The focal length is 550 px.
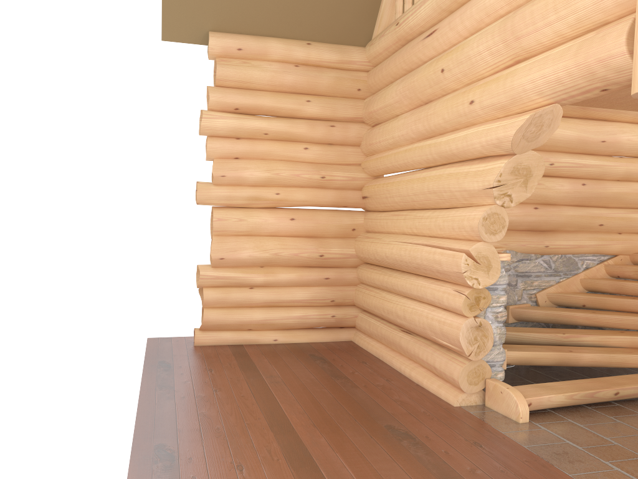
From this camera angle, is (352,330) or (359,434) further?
(352,330)

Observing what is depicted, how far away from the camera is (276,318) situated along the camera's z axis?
8012mm

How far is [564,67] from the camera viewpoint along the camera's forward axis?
403cm

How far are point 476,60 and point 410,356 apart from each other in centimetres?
336

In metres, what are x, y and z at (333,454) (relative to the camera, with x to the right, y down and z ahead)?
(0.11, 1.65, 4.24)

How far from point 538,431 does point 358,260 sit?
3.94 m

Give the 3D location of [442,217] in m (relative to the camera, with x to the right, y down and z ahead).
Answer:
(1.34, -0.24, 6.02)

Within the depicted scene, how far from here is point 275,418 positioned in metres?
5.00

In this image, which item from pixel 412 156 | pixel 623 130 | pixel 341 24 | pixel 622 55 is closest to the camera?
pixel 622 55

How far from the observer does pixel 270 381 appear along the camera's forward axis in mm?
6141

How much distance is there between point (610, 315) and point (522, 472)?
3.31 meters

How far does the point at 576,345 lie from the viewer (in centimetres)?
637

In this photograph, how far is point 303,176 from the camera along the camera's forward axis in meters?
8.00

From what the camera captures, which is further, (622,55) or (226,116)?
(226,116)

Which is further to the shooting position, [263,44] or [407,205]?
[263,44]

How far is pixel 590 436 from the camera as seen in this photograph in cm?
472

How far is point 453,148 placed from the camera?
5631mm

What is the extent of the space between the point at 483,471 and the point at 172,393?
3.15 meters

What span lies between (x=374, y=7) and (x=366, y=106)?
54.1 inches

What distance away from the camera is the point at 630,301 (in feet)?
21.9

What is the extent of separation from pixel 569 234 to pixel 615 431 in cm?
297

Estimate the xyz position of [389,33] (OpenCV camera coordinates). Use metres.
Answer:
(0.93, -2.71, 7.30)

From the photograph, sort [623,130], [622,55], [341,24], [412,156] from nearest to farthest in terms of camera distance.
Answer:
[622,55] → [412,156] → [623,130] → [341,24]
